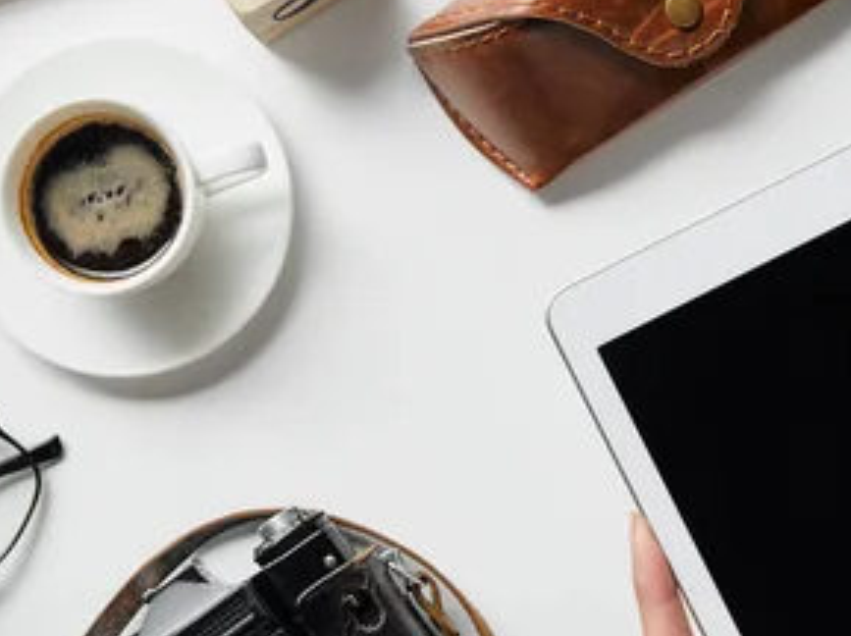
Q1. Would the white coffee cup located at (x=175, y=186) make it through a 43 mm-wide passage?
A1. no

